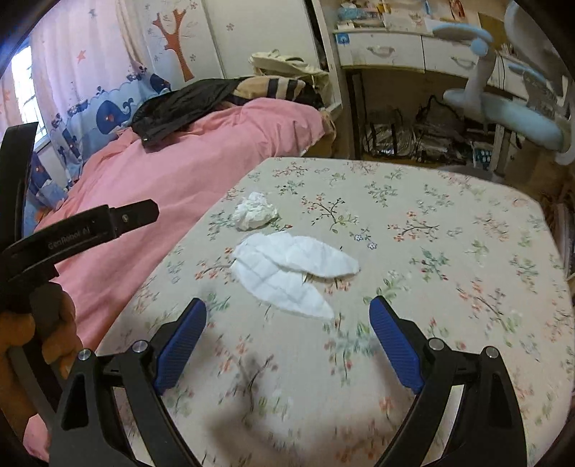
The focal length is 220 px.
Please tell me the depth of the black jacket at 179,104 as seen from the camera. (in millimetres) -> Looks like 672 mm.
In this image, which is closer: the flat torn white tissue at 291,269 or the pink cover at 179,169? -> That would be the flat torn white tissue.
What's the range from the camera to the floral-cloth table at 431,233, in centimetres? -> It's about 19.9 cm away.
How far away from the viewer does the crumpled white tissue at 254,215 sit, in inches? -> 10.0 in from the camera.
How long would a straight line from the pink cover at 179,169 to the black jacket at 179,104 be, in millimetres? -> I'd say 578 mm.
